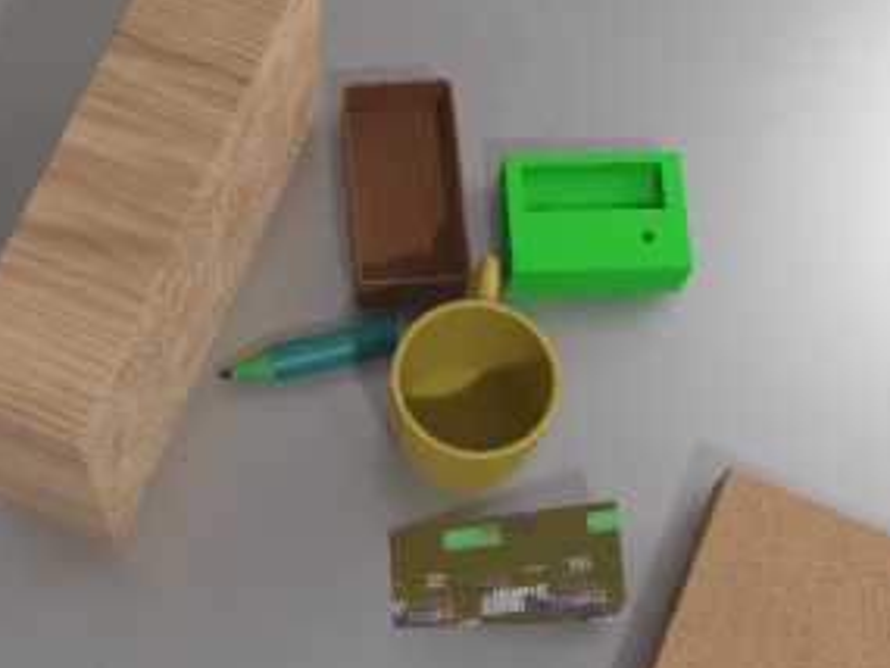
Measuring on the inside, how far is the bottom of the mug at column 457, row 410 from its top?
68 mm

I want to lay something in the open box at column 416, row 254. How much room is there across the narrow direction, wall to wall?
53 mm

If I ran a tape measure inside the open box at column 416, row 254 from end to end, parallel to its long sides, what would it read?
108 mm

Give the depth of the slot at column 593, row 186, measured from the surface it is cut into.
13 mm

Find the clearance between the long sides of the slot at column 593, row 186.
26 mm

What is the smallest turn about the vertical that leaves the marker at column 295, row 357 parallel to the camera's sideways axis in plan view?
16 degrees

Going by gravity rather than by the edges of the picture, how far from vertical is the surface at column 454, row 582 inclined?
69 degrees

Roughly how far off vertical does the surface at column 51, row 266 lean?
90 degrees

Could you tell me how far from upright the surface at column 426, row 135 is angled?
90 degrees

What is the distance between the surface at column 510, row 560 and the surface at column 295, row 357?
143 mm

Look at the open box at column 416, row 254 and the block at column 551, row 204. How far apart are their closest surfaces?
20 mm

